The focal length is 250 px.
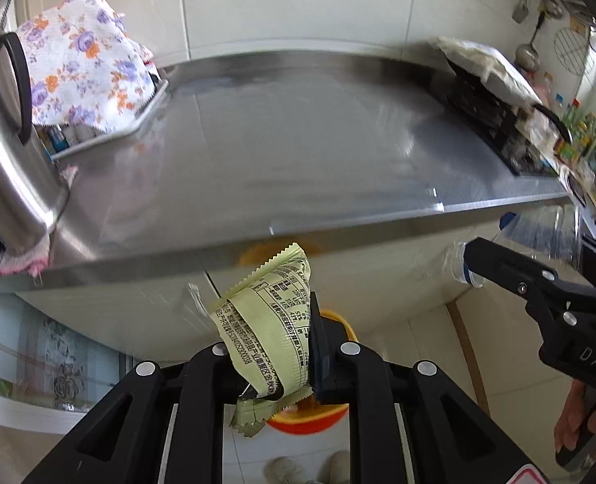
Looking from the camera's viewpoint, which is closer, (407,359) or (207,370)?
(207,370)

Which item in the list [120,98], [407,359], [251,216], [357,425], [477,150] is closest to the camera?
[357,425]

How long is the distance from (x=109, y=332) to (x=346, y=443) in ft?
2.76

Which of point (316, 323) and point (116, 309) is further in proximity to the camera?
point (116, 309)

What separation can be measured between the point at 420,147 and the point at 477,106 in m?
0.37

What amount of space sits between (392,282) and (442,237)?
0.516 feet

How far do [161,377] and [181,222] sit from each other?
0.19m

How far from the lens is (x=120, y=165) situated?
285 mm

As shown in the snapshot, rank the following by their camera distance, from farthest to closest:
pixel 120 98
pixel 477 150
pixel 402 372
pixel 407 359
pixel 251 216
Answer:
pixel 407 359
pixel 477 150
pixel 120 98
pixel 251 216
pixel 402 372

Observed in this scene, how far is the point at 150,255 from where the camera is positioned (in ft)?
0.69

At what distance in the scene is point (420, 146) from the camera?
33.5cm

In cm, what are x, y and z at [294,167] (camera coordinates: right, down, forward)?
(-0.4, -8.6, 28.3)

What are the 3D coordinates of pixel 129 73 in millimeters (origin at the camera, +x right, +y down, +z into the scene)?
(-303, -307, 300)

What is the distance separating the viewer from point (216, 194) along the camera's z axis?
0.831 feet

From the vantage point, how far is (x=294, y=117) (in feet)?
1.18

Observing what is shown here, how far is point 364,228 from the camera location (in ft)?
0.83

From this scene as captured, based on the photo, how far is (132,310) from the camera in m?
0.35

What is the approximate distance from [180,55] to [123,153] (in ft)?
1.13

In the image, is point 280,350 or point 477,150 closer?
point 280,350

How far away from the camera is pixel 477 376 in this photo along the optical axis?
0.76 meters

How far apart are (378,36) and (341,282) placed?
64.5 centimetres

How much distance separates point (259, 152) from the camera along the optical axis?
29.8 cm

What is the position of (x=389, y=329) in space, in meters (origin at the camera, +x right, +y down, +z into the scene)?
(0.378, 0.359, 0.941)
